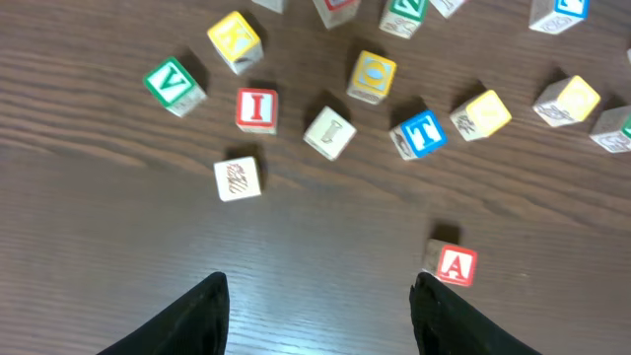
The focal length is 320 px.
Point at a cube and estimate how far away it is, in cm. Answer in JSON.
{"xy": [376, 68], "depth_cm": 25.7}
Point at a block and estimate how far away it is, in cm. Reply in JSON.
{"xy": [329, 134], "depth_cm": 25.3}
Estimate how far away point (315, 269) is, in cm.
28.1
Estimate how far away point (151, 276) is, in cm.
26.9
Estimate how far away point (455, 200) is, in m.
0.293
